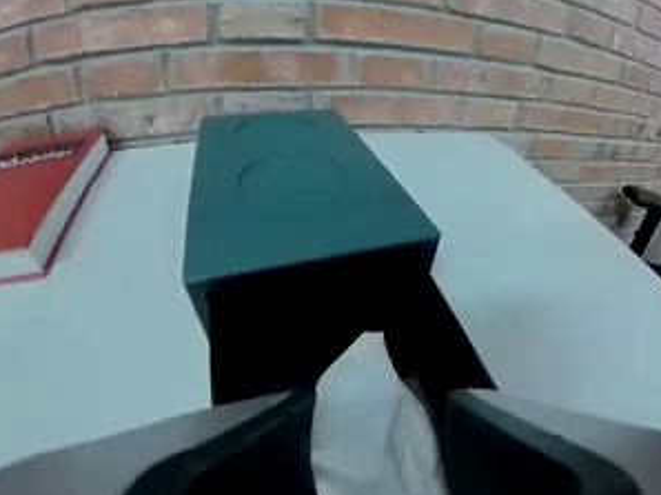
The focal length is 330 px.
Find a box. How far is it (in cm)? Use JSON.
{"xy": [309, 249], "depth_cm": 18.5}
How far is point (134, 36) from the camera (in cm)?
32.6
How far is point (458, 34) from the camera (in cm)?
44.4
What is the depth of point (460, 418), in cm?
8.0
